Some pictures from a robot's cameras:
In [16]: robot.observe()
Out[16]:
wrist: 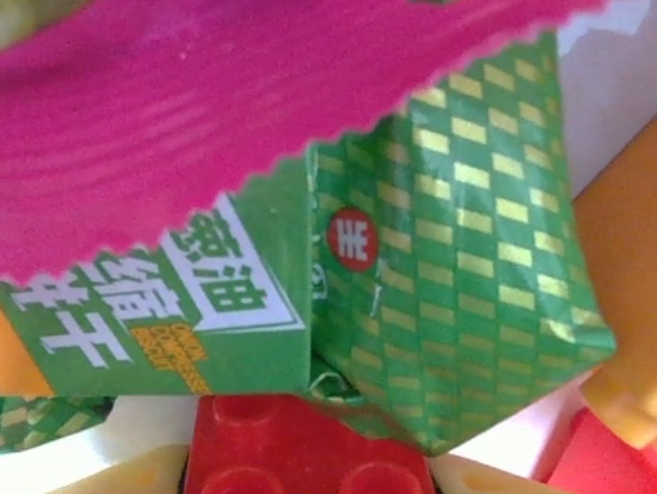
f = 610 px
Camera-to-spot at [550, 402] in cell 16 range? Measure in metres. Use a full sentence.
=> Along the camera's viewing axis, the spot at [550, 402] in cell 16 is 0.102 m out.
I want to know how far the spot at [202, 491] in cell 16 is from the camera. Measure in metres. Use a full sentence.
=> The spot at [202, 491] in cell 16 has a depth from the camera of 0.070 m.
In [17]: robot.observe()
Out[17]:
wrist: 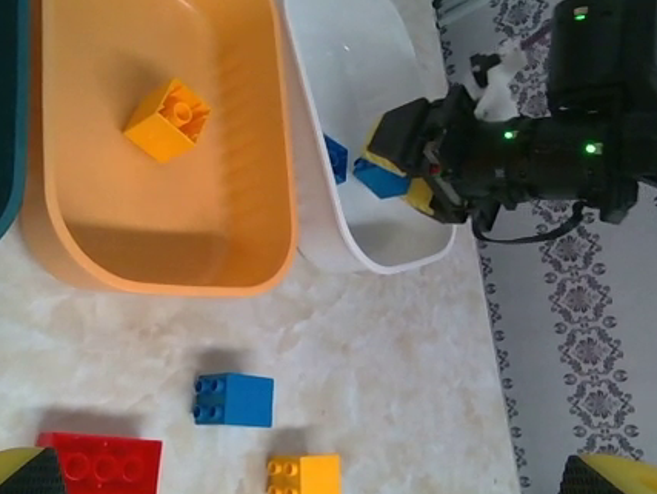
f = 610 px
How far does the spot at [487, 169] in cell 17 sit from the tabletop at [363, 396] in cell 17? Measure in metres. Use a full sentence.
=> The distance of the tabletop at [363, 396] in cell 17 from the spot at [487, 169] in cell 17 is about 0.211 m.
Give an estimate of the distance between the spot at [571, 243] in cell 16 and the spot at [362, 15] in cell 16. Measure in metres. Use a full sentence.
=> The estimated distance from the spot at [362, 15] in cell 16 to the spot at [571, 243] in cell 16 is 0.034 m.
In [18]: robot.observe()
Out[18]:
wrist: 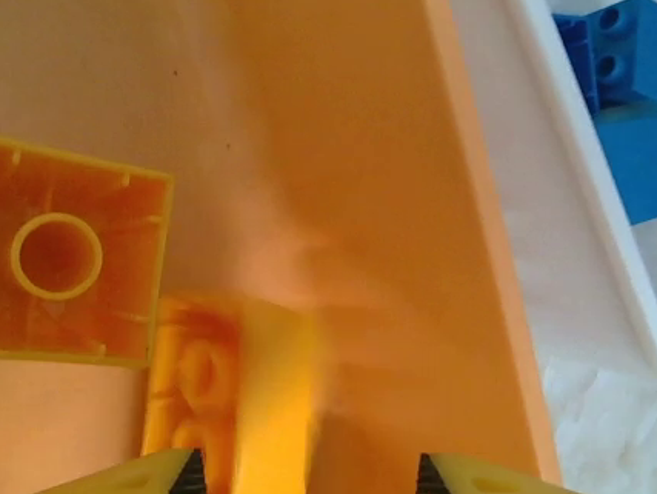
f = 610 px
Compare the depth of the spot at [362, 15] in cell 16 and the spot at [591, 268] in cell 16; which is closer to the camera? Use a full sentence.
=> Between the spot at [362, 15] in cell 16 and the spot at [591, 268] in cell 16, the one more in the foreground is the spot at [362, 15] in cell 16.
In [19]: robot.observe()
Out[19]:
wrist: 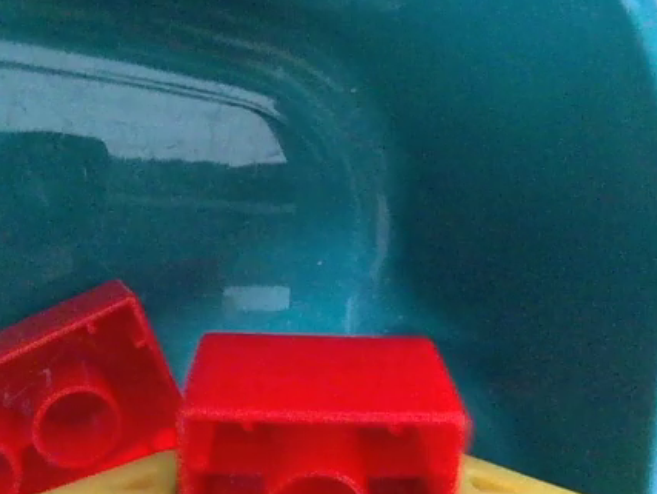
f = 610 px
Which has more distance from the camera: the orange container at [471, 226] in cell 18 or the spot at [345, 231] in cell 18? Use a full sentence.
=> Measured from the camera, the farther of the spot at [345, 231] in cell 18 and the orange container at [471, 226] in cell 18 is the spot at [345, 231] in cell 18.
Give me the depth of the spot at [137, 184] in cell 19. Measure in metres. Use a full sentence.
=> Relative to the camera, the spot at [137, 184] in cell 19 sits at a depth of 0.109 m.
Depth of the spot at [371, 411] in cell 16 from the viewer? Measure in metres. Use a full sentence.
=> The spot at [371, 411] in cell 16 lies at roughly 0.071 m from the camera.
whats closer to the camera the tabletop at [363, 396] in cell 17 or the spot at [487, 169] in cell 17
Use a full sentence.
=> Of the tabletop at [363, 396] in cell 17 and the spot at [487, 169] in cell 17, the lower depth value goes to the spot at [487, 169] in cell 17.
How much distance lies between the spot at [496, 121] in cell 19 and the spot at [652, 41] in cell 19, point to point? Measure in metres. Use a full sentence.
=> Going straight from the spot at [496, 121] in cell 19 to the spot at [652, 41] in cell 19 covers 0.025 m.
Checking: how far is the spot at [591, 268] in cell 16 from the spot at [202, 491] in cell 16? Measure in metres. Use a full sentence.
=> The 3D distance between the spot at [591, 268] in cell 16 and the spot at [202, 491] in cell 16 comes to 0.055 m.
